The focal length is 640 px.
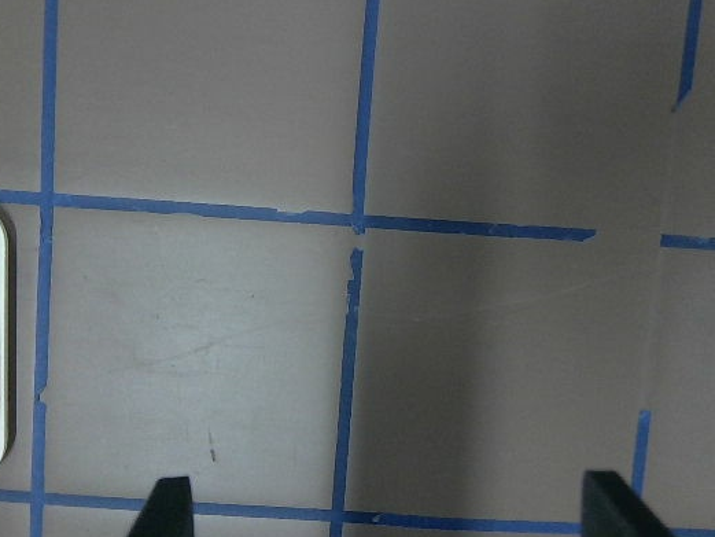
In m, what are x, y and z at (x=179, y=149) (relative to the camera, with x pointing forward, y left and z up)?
(0.481, 0.137, 0.091)

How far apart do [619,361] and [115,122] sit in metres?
0.44

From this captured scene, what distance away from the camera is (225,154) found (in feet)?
1.59

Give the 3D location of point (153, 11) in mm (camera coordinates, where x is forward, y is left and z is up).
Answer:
(470, 153, 193)

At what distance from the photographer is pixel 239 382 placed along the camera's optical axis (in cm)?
50.3

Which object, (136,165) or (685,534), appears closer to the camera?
(136,165)

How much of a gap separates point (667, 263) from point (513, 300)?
124 mm

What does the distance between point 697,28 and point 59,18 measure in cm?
48.4

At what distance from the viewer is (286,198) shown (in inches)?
19.27

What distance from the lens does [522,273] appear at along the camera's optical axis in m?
0.51

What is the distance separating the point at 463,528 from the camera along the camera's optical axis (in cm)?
52.4

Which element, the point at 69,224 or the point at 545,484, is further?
the point at 545,484

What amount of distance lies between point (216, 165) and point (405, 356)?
210mm

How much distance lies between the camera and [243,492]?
512mm

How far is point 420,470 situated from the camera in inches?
20.36

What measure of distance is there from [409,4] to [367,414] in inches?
12.52

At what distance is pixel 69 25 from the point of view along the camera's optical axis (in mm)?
468

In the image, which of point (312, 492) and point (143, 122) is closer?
point (143, 122)

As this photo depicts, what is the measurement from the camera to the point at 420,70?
0.48 m

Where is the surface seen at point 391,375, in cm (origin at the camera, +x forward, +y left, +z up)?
(50.8, -2.7, -8.5)

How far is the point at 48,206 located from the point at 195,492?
253 mm
